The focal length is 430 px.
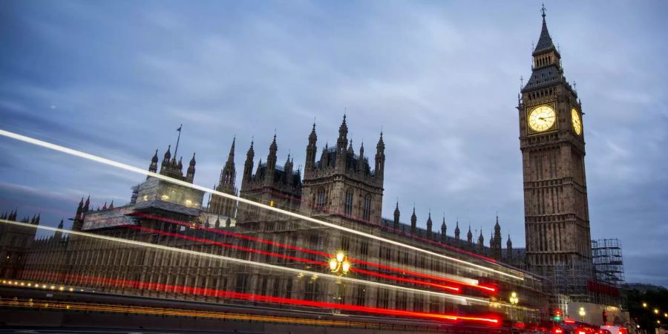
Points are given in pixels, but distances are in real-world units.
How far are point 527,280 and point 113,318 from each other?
224ft

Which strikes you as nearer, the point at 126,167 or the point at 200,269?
the point at 126,167

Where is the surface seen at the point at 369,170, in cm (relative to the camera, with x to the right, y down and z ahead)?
(524, 50, 6419)

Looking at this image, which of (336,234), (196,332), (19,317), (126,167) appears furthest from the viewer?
(336,234)

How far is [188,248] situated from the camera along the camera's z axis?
7969 cm

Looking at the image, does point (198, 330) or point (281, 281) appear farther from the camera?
point (281, 281)

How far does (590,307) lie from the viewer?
68500 mm

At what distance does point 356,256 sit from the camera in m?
54.8

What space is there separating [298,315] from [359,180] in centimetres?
3058

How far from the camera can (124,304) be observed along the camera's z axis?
23.4 m

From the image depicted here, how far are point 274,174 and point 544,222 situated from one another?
50.4 metres

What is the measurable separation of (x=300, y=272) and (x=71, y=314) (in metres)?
36.5

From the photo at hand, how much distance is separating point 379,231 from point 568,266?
3791 cm

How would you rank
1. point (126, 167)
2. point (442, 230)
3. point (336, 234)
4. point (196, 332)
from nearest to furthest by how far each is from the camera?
point (196, 332), point (126, 167), point (336, 234), point (442, 230)

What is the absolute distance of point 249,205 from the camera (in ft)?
216

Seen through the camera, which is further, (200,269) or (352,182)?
(200,269)

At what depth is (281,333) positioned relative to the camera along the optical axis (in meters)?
24.5

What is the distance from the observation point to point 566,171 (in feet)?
259

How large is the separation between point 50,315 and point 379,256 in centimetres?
4335

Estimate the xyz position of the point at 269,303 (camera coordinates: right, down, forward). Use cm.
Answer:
(-874, 1843, 5816)

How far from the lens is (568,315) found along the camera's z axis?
2731 inches

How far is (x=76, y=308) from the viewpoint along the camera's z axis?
2117cm

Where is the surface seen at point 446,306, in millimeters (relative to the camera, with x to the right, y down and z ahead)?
(16106, 20039, 61906)
